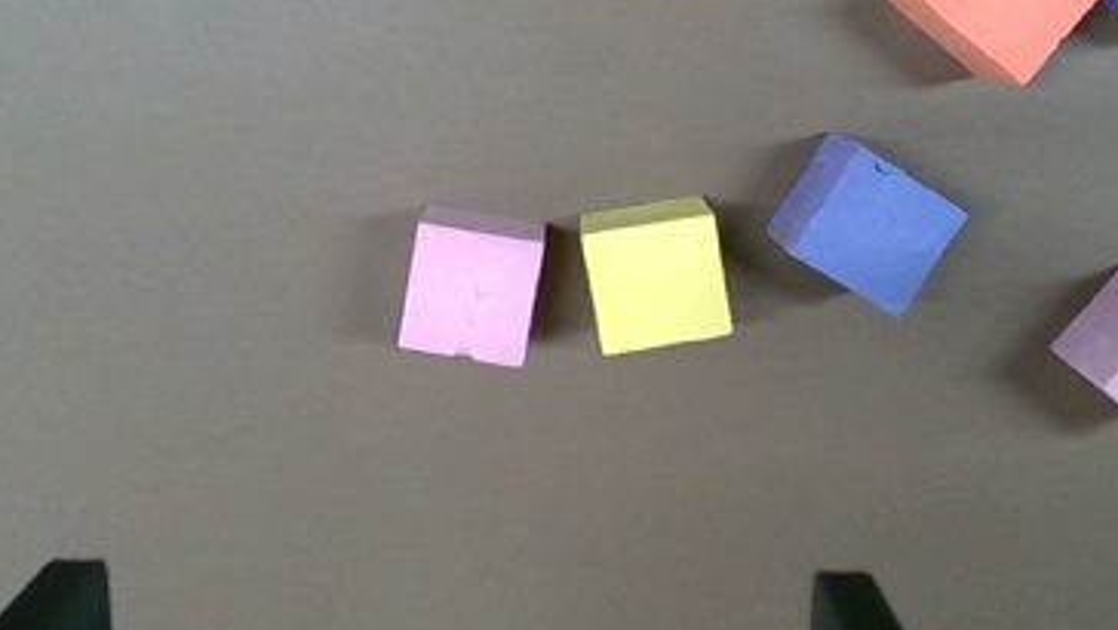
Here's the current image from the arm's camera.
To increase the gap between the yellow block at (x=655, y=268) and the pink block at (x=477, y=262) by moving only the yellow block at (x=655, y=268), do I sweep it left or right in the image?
right
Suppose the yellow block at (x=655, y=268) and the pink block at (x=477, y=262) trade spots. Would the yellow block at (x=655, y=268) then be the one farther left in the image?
yes
